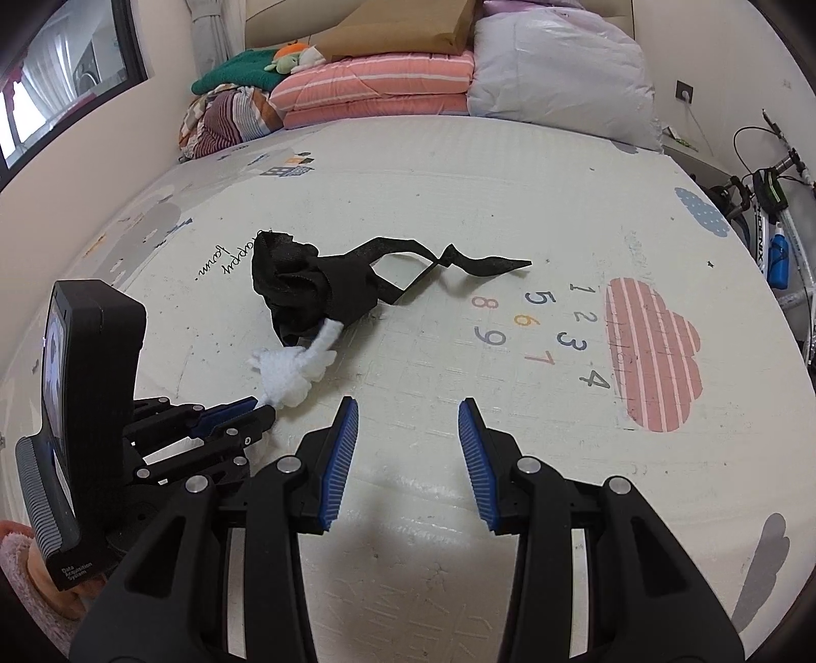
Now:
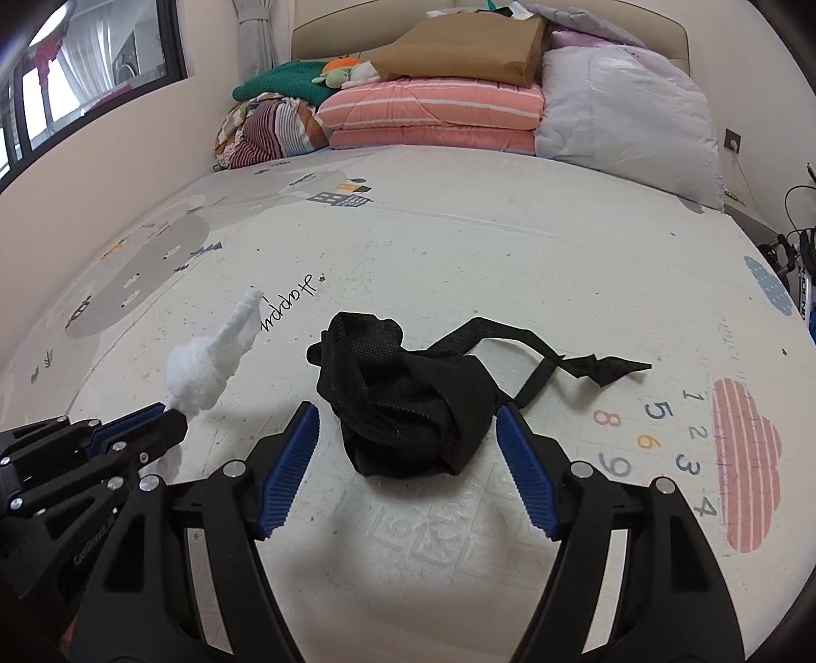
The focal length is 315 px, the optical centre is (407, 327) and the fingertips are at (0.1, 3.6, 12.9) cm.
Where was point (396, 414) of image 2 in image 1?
[291, 282]
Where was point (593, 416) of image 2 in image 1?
[472, 301]
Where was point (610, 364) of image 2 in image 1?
[491, 262]
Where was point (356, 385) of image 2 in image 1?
[271, 273]
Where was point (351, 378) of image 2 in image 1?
[268, 269]
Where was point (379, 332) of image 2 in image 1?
[288, 242]
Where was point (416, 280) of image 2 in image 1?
[341, 222]
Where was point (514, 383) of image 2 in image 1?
[405, 281]
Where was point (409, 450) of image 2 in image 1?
[301, 306]
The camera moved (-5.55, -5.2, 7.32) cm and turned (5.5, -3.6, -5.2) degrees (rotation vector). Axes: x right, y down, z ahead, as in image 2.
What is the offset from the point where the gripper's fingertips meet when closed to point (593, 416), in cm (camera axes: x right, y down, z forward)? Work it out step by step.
In image 1: (472, 301)
Lens distortion: too large to triangulate
Depth: about 17.9 cm
Right of the camera: about 12.5 cm
Down from the camera: about 6.0 cm
From the fingertips = (right, down, depth) - fingertips = (12.5, 6.0, 17.9) - (0.1, 3.6, 12.9) = (12.4, 2.4, 5.0) cm
Between the fingers? no
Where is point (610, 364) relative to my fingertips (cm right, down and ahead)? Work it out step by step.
In image 1: (491, 262)
Lens distortion: too large to triangulate
Depth: about 19.3 cm
Right of the camera: about 14.7 cm
Down from the camera: about 2.6 cm
From the fingertips = (right, down, depth) - fingertips = (14.7, 2.6, 19.3) - (0.1, 3.6, 12.9) = (14.6, -1.0, 6.4) cm
Between the fingers? no
